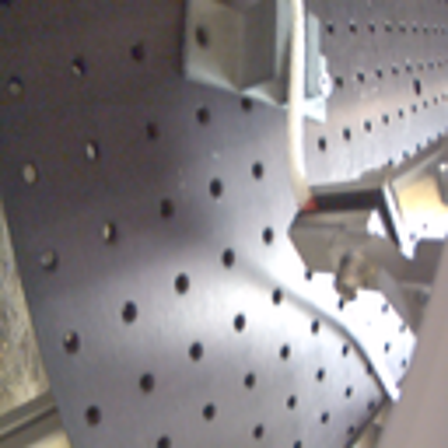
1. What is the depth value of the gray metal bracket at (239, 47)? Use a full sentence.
The z-distance from the camera to the gray metal bracket at (239, 47) is 16.1 cm.
